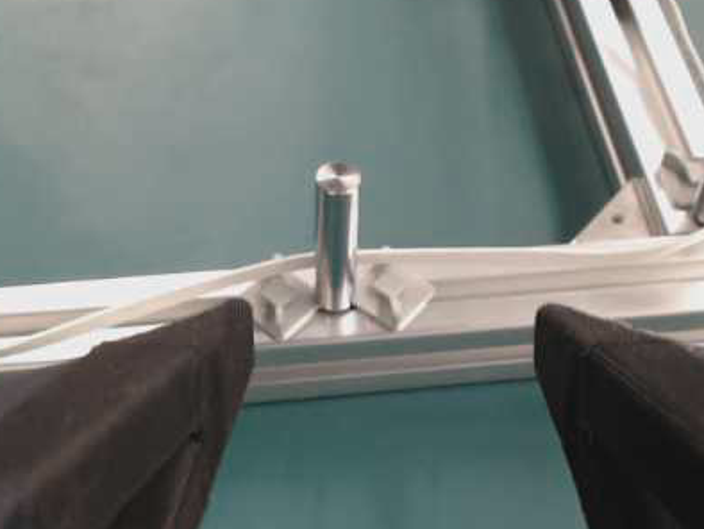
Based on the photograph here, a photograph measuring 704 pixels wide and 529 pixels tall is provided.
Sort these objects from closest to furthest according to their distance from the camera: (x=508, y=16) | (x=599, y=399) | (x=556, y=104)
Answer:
1. (x=599, y=399)
2. (x=556, y=104)
3. (x=508, y=16)

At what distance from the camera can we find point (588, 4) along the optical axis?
0.436 metres

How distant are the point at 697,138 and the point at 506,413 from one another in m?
0.120

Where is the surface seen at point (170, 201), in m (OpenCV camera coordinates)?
(-0.063, -0.022, 0.398)

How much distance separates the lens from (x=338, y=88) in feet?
1.438

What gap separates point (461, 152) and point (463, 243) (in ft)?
0.144

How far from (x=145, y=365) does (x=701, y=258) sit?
27.2 centimetres

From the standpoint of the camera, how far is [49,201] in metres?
0.396

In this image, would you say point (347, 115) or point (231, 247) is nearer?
point (231, 247)

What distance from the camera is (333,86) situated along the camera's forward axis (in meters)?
0.439

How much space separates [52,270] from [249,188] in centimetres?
7.4

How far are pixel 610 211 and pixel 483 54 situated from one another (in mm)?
109

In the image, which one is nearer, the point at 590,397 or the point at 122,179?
the point at 590,397

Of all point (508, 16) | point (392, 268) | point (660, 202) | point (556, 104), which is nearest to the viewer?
point (392, 268)

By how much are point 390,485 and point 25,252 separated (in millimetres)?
147

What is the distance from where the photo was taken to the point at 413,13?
1.537ft

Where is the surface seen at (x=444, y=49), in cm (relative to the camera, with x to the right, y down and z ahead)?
(3.7, -8.6, 45.6)

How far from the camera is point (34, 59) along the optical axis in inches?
17.42

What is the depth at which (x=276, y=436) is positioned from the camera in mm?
340

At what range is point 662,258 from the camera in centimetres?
35.4

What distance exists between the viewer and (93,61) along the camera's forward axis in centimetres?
44.3

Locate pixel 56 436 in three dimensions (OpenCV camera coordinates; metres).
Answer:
(-0.024, 0.014, 0.091)

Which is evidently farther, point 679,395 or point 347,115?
point 347,115
